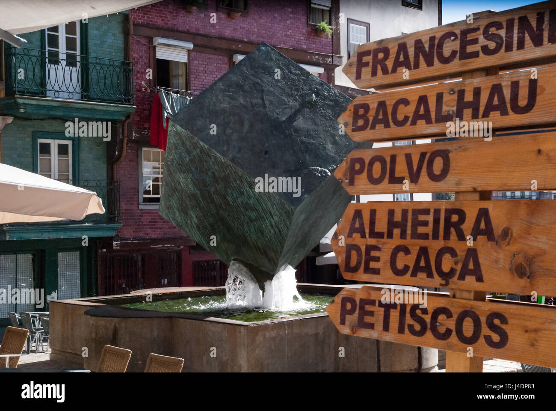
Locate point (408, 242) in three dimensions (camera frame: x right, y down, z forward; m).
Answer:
(0.64, 0.18, 3.31)

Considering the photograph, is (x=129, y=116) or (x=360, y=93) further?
(x=360, y=93)

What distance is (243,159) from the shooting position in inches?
285

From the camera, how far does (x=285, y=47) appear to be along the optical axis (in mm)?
21109

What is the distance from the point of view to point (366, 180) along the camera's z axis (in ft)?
11.3

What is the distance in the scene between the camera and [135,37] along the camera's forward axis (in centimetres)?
1827

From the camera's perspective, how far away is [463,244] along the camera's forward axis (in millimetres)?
3125

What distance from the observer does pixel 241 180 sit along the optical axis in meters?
7.32

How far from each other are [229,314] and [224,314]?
7 centimetres

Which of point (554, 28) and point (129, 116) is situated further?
point (129, 116)

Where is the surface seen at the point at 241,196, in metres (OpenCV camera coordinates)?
(-0.41, -0.10, 7.54)

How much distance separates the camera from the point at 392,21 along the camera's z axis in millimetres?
25406

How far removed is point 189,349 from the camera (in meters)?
6.86

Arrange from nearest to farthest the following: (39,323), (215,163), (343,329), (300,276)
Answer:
(343,329) → (215,163) → (39,323) → (300,276)

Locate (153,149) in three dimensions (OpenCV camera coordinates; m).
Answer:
(-3.44, -1.54, 18.64)

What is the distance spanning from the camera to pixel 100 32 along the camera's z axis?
58.1 feet

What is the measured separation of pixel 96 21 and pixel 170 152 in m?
11.2

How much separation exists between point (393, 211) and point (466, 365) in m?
0.82

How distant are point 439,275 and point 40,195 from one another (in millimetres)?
4140

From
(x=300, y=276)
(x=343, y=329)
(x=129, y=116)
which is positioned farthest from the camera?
(x=300, y=276)

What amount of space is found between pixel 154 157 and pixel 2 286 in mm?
5224

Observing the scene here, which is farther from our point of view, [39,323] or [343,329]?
[39,323]

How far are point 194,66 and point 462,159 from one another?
1690 centimetres
